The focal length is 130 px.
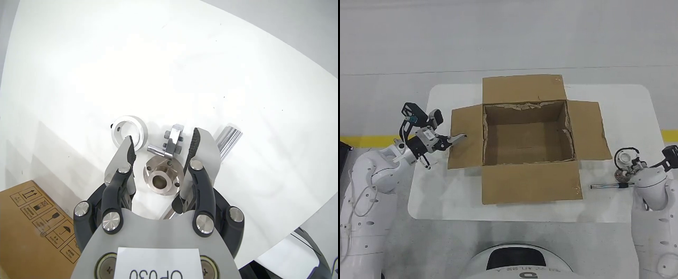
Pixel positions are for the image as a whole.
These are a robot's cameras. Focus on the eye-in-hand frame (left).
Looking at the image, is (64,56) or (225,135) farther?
(64,56)

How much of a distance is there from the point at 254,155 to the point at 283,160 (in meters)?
0.03

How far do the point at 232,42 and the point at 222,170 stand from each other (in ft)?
0.47

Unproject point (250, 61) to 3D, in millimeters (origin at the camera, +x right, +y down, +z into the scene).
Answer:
(93, -76, 122)

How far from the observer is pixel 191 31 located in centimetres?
13.4

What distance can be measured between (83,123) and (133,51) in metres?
0.13

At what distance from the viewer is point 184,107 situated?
15.0 centimetres

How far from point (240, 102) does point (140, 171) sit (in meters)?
0.15

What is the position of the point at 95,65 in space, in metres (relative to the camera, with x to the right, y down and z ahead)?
(-0.095, -0.098, 0.176)

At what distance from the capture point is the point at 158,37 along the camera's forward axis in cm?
14.6

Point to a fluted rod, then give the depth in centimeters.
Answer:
(229,141), 13.3 centimeters

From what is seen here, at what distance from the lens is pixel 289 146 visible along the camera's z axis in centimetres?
12.3

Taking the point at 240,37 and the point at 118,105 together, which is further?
the point at 118,105

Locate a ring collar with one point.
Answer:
(129, 131)

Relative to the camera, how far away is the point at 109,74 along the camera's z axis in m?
0.17

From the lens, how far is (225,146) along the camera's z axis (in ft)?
0.44

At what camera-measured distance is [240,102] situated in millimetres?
132

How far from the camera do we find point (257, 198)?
14.0 centimetres

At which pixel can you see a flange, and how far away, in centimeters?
(161, 179), 15.4 centimeters

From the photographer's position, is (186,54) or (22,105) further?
(22,105)
